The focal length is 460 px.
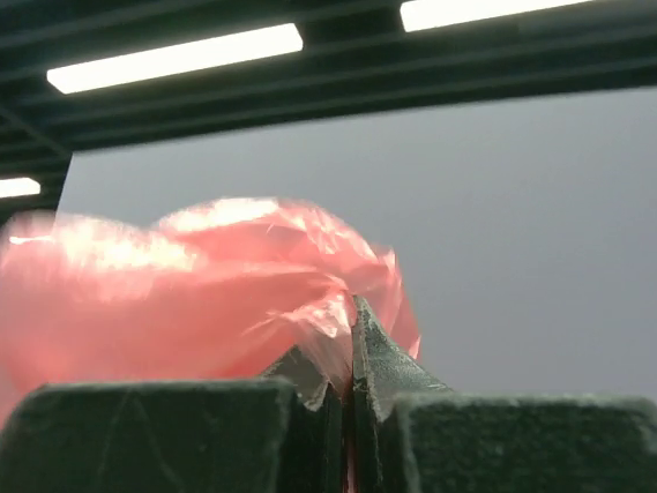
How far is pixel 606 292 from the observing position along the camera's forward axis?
54.0 centimetres

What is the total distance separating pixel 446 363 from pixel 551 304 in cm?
15.2

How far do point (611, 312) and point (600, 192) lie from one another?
16.2cm

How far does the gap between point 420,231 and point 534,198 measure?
0.161 m

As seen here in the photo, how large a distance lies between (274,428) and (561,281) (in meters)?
0.609

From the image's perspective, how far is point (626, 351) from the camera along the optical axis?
511mm

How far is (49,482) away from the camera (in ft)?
0.099

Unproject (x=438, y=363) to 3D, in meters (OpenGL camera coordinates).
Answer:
(0.142, -0.151, -0.579)

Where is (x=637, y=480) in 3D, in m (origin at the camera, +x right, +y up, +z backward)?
(0.020, -0.015, -0.028)

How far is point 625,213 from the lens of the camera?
565 millimetres

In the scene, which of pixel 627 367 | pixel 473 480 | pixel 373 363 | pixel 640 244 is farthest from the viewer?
pixel 640 244

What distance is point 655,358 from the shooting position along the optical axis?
0.499 m

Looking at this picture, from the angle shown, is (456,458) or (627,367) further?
(627,367)

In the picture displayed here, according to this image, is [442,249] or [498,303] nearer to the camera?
[498,303]

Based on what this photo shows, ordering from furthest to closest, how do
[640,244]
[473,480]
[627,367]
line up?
[640,244] → [627,367] → [473,480]

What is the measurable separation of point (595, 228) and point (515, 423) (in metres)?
0.635

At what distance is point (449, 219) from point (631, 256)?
0.232m

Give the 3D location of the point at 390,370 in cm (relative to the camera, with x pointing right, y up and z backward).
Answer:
(1.2, -2.3, -8.5)

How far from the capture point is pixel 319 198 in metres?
0.704

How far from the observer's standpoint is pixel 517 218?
0.606 meters

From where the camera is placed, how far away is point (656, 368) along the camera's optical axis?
1.624 feet

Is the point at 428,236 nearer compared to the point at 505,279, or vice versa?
the point at 505,279

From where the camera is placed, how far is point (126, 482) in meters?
0.030
